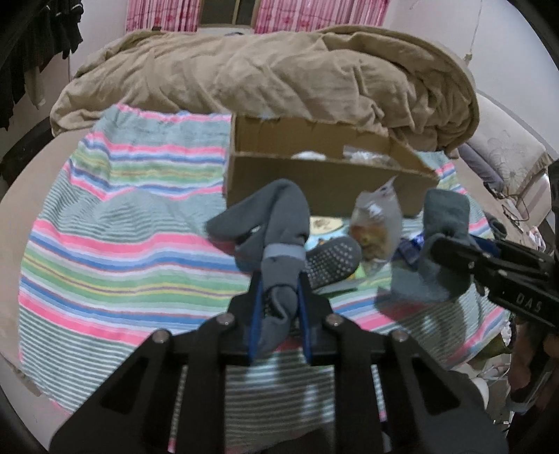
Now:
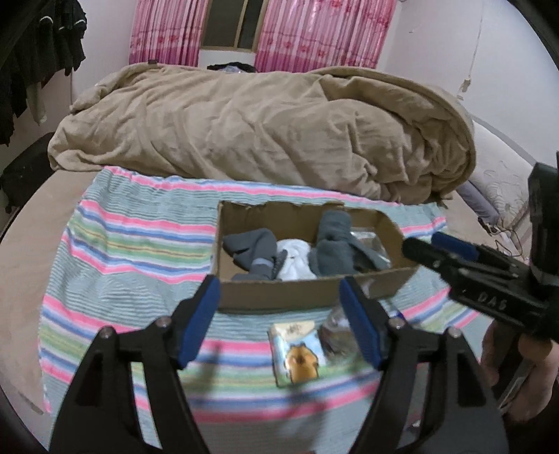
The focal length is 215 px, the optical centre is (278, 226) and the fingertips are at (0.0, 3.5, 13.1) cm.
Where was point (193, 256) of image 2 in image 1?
[202, 175]
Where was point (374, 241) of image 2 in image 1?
[388, 162]
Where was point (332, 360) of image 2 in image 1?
[365, 271]
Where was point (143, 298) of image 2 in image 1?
[144, 211]
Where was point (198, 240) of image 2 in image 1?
[207, 161]
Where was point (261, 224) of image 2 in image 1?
[275, 139]
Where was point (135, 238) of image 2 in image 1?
[140, 164]
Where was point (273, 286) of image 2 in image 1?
[294, 165]
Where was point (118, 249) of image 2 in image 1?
[122, 177]
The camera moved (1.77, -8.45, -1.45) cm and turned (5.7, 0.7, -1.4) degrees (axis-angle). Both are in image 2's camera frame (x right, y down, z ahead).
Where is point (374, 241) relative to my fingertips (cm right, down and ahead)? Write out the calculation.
Match in image 1: (388, 162)
Lens distortion: too large to triangulate
Depth ≈ 29.6 cm
Right of the camera ≈ 14.2 cm
Down from the camera ≈ 2.3 cm
From the fingertips = (right, down, depth) − fingertips = (14.2, 2.3, 29.6) − (0.0, 3.5, 13.1) = (14.2, -1.2, 16.5) cm
Would the fingertips close on that exact spot? no
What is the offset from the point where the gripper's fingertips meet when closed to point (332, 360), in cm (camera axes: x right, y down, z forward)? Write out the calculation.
Match in image 1: (365, 271)
Lens distortion: too large to triangulate
Depth ≈ 19.4 cm
Right of the camera ≈ 5.9 cm
Down from the camera ≈ 14.5 cm
From the fingertips = (right, down, depth) − fingertips = (5.9, 14.5, 19.4) − (0.0, 3.5, 13.1) = (5.9, 11.0, 6.3) cm
Would the fingertips close on that exact spot? no
